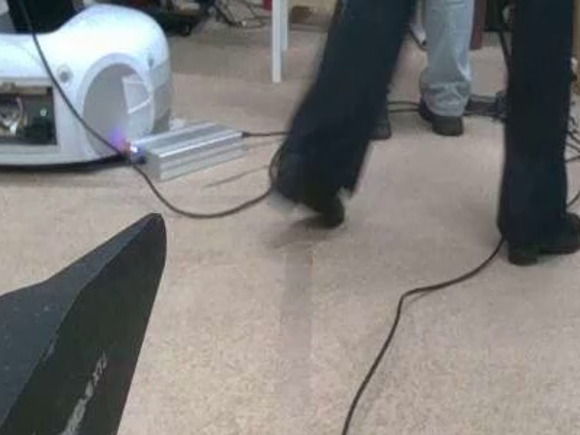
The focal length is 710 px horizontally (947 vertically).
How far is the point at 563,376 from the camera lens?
971 millimetres

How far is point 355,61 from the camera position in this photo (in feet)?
4.167

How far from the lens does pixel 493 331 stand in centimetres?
107.1

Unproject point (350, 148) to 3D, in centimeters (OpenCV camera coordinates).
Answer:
(11.6, -9.7, 129.5)

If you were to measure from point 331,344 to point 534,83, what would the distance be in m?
0.524

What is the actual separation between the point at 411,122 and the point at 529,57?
0.788 meters

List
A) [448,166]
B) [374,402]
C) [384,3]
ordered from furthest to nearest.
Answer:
[448,166] → [384,3] → [374,402]

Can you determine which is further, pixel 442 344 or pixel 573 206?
pixel 573 206

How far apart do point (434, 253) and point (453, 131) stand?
65.9cm

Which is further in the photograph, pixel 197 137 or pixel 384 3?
pixel 197 137

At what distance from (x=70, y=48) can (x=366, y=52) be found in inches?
27.21

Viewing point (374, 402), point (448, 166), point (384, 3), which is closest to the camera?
point (374, 402)

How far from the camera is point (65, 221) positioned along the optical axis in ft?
4.657

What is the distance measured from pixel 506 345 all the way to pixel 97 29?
3.531 ft

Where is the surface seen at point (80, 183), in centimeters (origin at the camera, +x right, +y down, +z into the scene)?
(-43.8, -5.6, 157.5)

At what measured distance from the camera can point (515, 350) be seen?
1.031m

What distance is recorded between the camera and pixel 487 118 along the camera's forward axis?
2044 millimetres

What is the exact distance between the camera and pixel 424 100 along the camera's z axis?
2.015m

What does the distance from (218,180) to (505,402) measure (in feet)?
2.763

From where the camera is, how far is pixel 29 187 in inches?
61.41

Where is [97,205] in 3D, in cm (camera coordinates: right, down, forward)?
(-37.9, -2.0, 148.6)

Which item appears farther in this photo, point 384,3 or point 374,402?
point 384,3

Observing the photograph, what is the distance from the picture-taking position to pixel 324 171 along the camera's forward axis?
4.273 feet
